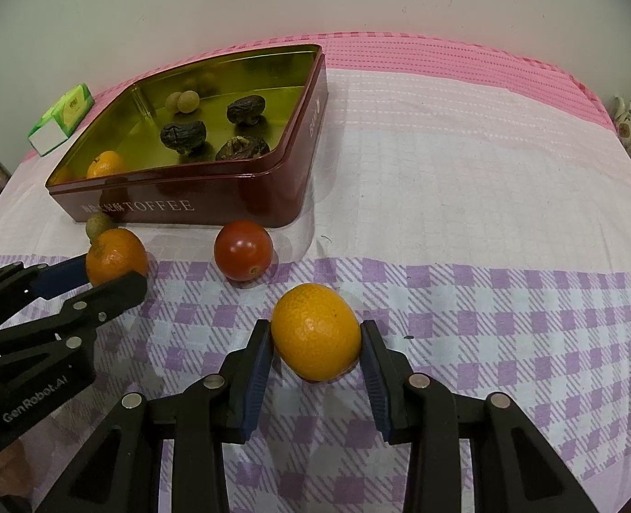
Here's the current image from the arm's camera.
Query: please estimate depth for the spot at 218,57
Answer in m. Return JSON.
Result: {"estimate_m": 0.221}
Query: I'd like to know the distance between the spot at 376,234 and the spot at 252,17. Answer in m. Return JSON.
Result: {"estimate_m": 0.428}
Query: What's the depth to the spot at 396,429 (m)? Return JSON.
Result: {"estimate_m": 0.064}
